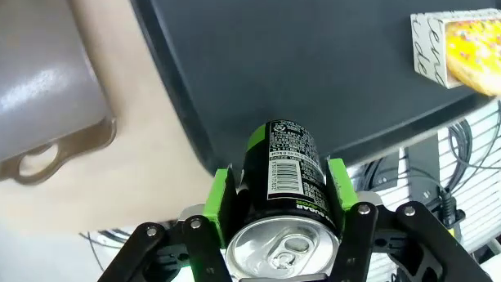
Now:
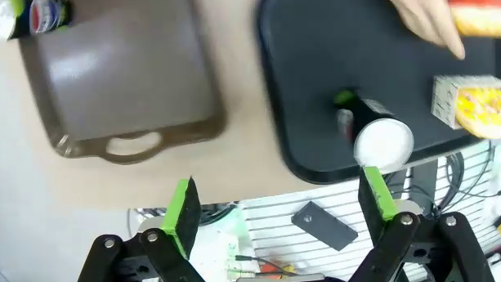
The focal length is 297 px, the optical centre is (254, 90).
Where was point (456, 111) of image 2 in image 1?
[447, 58]
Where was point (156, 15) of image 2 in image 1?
[30, 4]
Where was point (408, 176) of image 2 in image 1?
[402, 158]
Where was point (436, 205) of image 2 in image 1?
[442, 187]
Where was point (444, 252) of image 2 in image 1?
on the gripper
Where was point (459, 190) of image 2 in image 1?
[469, 165]
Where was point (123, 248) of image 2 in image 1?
on the gripper
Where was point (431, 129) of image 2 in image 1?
[416, 95]
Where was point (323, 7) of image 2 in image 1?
out of view
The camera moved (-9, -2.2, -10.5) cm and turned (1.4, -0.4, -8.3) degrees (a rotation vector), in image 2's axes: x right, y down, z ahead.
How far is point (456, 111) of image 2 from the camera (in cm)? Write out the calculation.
Same point in image 1: (447, 58)
Lens distortion: too large to triangulate
Estimated depth ≈ 29.4 cm
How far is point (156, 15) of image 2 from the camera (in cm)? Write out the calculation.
Same point in image 1: (30, 4)
Lens distortion: too large to triangulate
Estimated depth ≈ 33.4 cm
